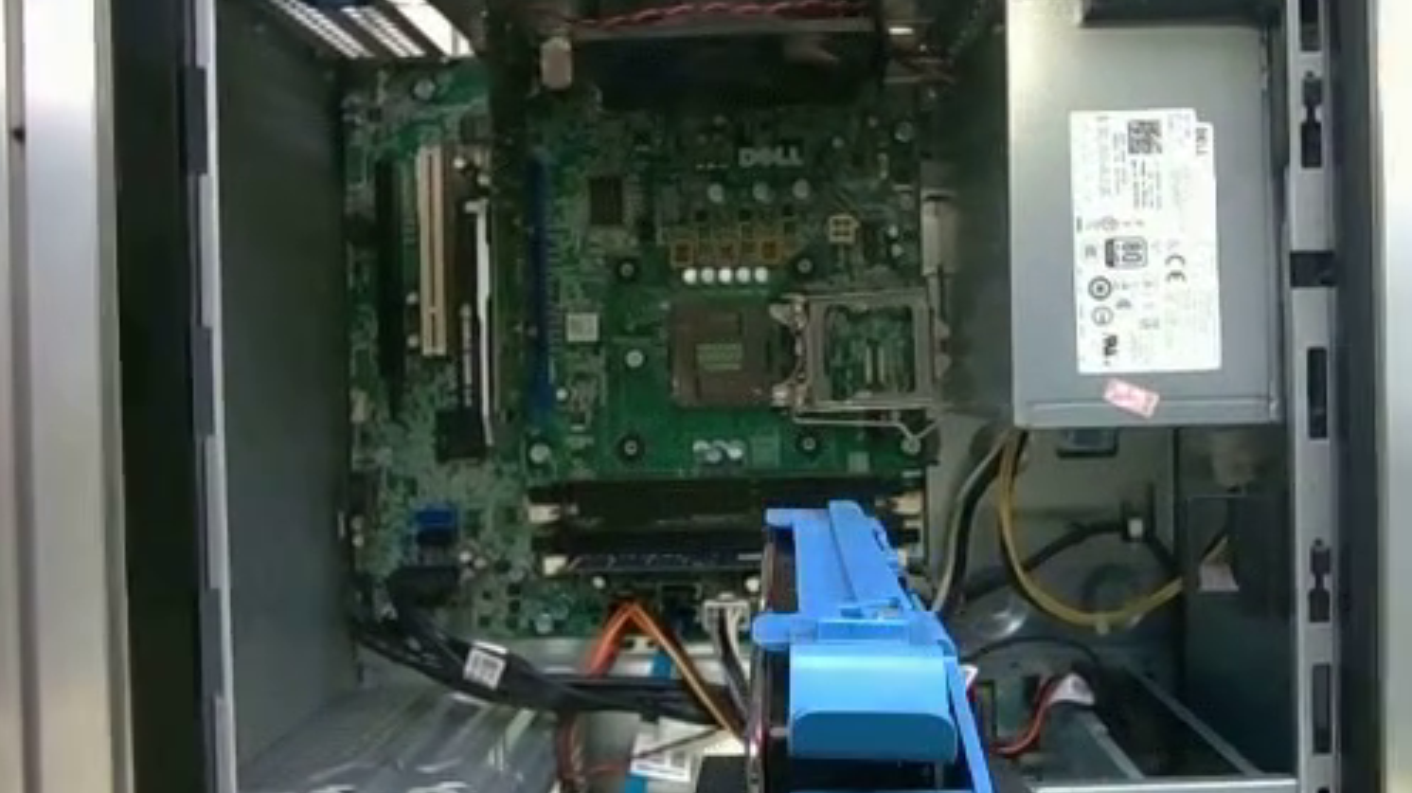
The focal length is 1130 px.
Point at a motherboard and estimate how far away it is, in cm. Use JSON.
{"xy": [649, 316], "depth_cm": 47.7}
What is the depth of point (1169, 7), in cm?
33.0
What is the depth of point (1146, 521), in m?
0.486
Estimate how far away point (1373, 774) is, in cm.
32.1
